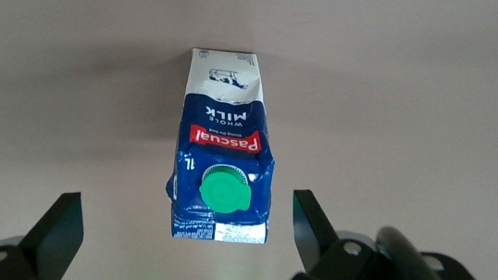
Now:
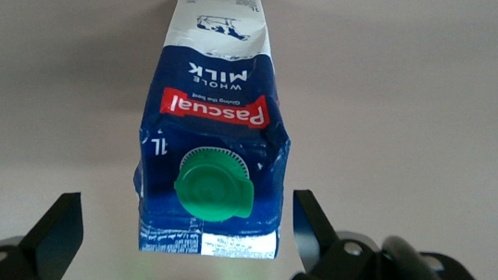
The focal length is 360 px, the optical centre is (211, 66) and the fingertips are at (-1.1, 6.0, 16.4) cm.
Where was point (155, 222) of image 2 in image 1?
[185, 215]
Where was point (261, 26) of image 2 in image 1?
[256, 77]
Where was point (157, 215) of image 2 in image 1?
[186, 210]
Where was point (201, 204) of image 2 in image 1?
[216, 202]
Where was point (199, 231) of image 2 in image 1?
[214, 222]
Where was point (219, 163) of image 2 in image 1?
[228, 175]
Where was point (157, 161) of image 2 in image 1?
[188, 174]
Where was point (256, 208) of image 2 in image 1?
[252, 205]
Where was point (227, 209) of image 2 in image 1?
[233, 205]
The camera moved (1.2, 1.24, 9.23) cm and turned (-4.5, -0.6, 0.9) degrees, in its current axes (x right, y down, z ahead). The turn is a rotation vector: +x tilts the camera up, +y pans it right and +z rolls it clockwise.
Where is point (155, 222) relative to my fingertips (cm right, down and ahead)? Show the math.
Match in image 1: (185, 215)
Lens distortion: small
Without the rotation = (185, 215) rotated by (4.5, 0.6, -0.9) degrees = (192, 183)
Disparity in y = 183 - 222 = -39 px
Pixels from centre = 183 - 66 = 117 px
Depth = (focal length * move down - pixels from centre * move ahead) / disparity = (360 * 1.24 - 117 * 9.23) / (-39) = (446.4 - 1079.91) / (-39) = -633.51 / (-39) = 16.2 cm
Right of the camera = (x - centre x) * depth / focal length = (155 - 211) * 16.2 / 360 = -2.5 cm
Down from the camera = (y - centre y) * depth / focal length = (222 - 66) * 16.2 / 360 = 7.0 cm
From the fingertips = (right, down, depth) - fingertips = (-2.5, 7.0, 16.2) - (-1.1, 6.0, 16.4) = (-1.4, 1.0, -0.2) cm
Between the fingers? maybe
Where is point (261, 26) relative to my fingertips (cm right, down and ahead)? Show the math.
Match in image 1: (256, 77)
Lens distortion: small
Without the rotation = (256, 77) rotated by (4.5, 0.6, -0.9) degrees = (260, 48)
Disparity in y = 48 - 26 = 22 px
Pixels from centre = 48 - 66 = -18 px
Depth = (focal length * move down - pixels from centre * move ahead) / disparity = (360 * 1.24 - (-18) * 9.23) / 22 = (446.4 - (-166.14)) / 22 = 612.54 / 22 = 27.8 cm
Right of the camera = (x - centre x) * depth / focal length = (261 - 211) * 27.8 / 360 = 3.9 cm
Down from the camera = (y - centre y) * depth / focal length = (26 - 66) * 27.8 / 360 = -3.1 cm
From the fingertips = (right, down, depth) - fingertips = (3.9, -3.1, 27.8) - (-1.1, 6.0, 16.4) = (5.0, -9.1, 11.4) cm
Between the fingers? no
